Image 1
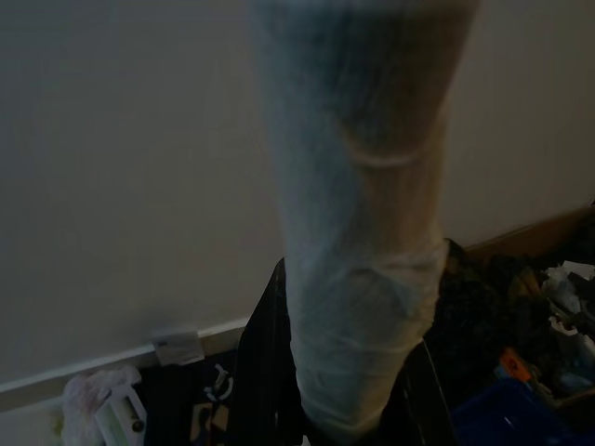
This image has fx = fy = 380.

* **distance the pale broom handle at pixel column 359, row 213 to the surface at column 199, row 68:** 0.384 metres.
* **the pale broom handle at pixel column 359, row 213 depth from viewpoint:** 0.052 metres.
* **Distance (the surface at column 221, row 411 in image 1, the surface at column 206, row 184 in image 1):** 0.439 metres.
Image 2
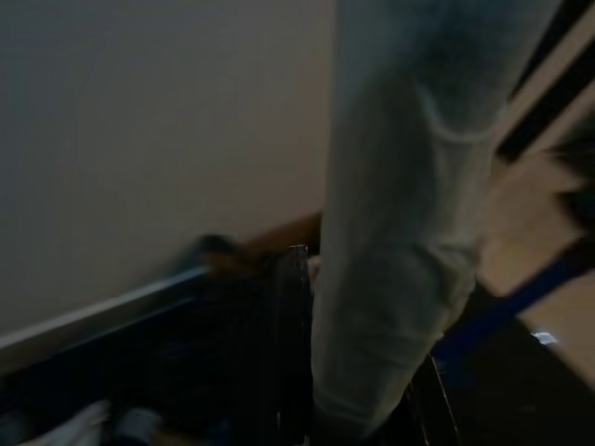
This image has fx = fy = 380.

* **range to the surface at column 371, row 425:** 0.065 metres.
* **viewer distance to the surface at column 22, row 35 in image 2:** 0.290 metres.
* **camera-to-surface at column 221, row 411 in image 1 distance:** 0.684 metres.
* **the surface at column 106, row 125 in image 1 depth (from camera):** 0.408 metres.
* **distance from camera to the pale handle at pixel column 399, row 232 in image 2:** 0.054 metres.
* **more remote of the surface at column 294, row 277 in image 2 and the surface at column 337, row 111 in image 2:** The surface at column 294, row 277 in image 2.
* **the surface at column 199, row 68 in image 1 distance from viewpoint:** 0.387 metres.
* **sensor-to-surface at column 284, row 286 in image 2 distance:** 0.080 metres.
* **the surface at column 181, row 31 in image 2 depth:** 0.360 metres.
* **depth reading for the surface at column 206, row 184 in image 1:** 0.487 metres.
